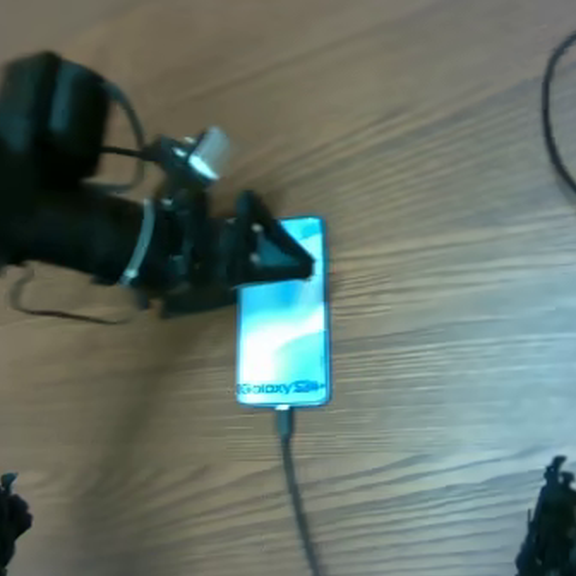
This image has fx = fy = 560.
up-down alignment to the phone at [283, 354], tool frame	down: 15 centimetres
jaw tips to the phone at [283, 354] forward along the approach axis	33 centimetres
